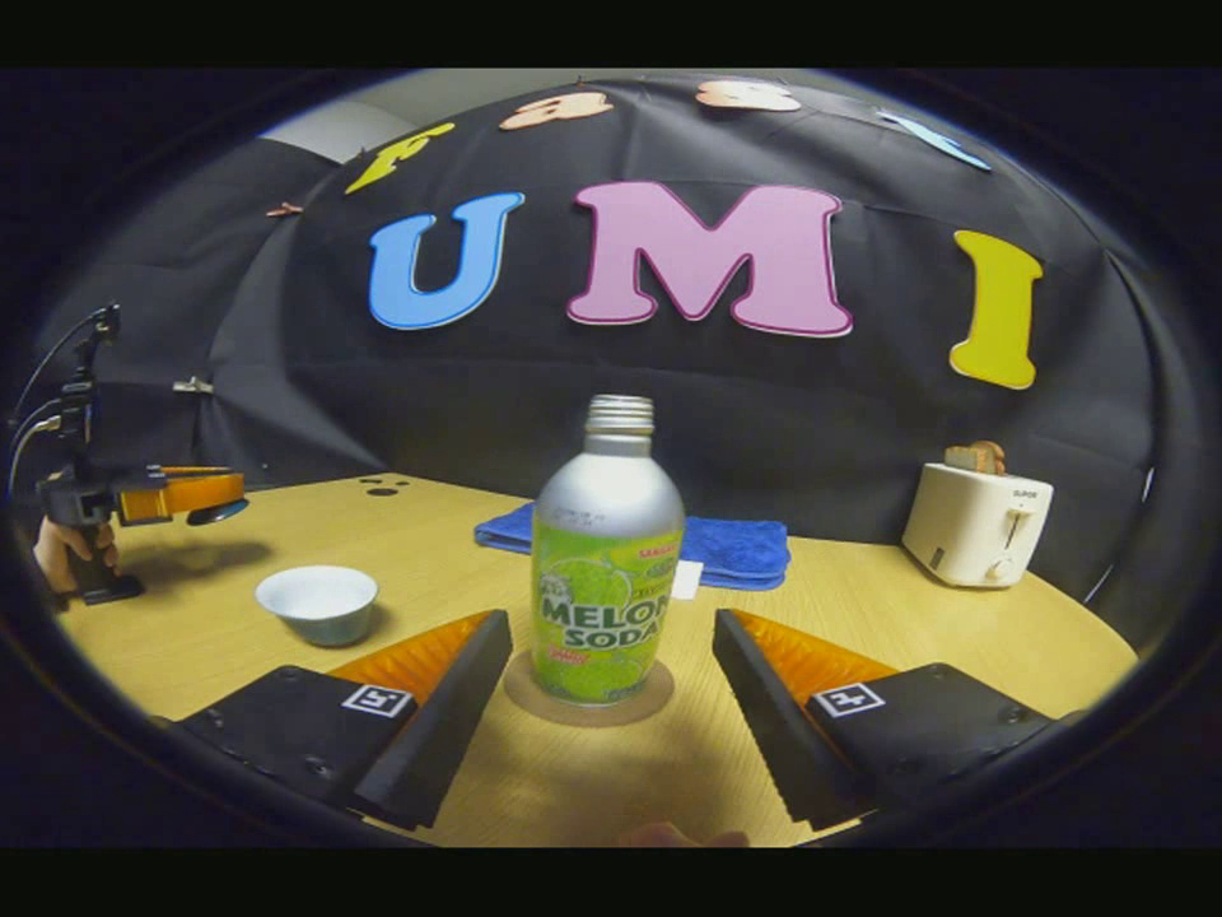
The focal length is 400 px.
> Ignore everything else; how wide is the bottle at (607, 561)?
Approx. 5.8 cm.
